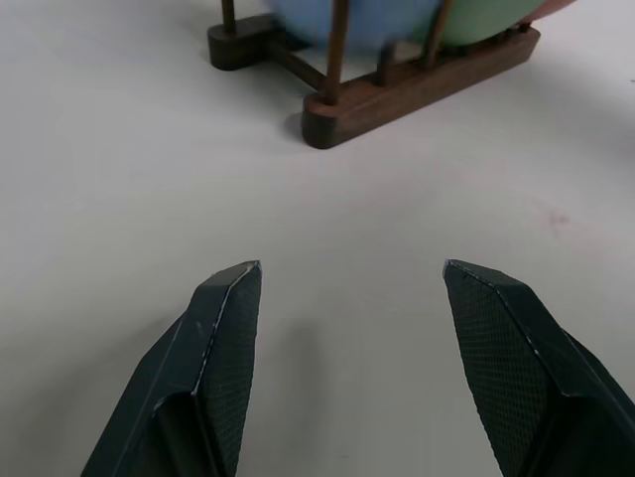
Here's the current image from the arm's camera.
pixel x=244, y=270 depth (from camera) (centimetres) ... 9
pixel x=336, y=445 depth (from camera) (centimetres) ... 11
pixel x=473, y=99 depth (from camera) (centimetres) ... 25
